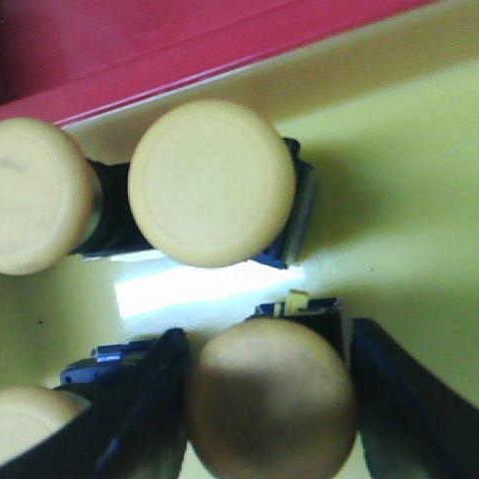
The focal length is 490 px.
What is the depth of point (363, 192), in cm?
17.9
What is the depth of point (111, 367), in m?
0.147
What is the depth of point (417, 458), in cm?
7.2
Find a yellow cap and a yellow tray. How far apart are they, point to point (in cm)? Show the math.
Yellow cap: at (212, 177), depth: about 11.0 cm
Yellow tray: at (438, 117), depth: about 17.5 cm
Offset in the image plane: about 7.9 cm
Depth offset = 17.5 - 11.0 = 6.5 cm
Total distance = sqrt(offset in the image plane^2 + depth offset^2) = sqrt(7.9^2 + 6.5^2) = 10.2 cm
